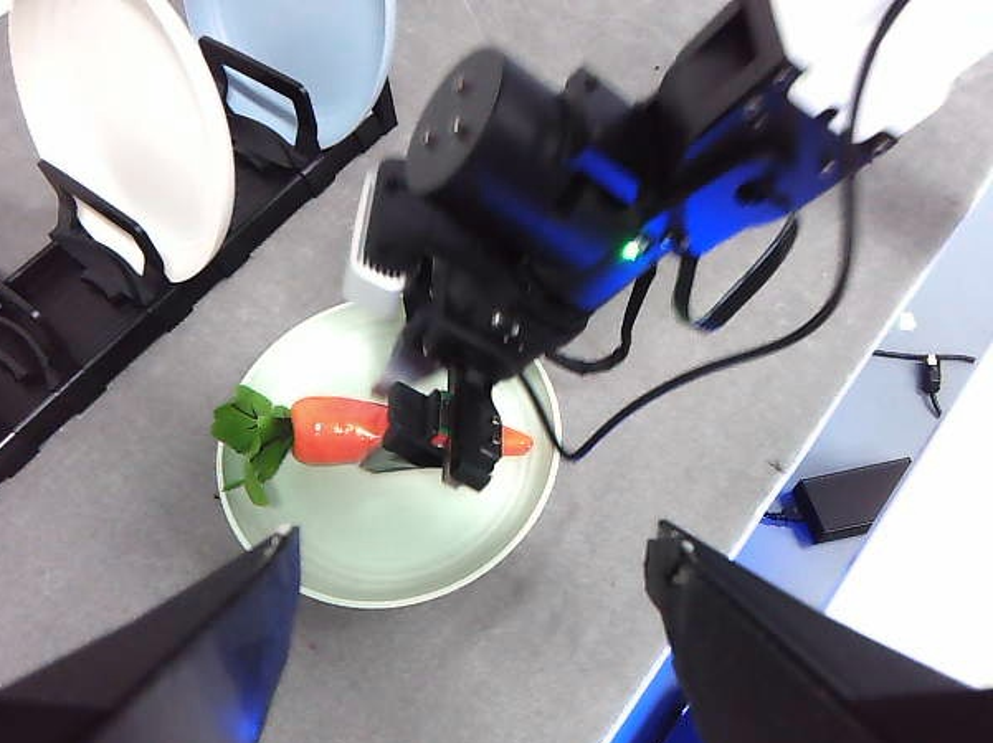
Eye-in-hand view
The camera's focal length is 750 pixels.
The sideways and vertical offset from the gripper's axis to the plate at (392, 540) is 2 inches left and 6 inches down.
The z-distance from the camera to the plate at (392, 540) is 17 inches.
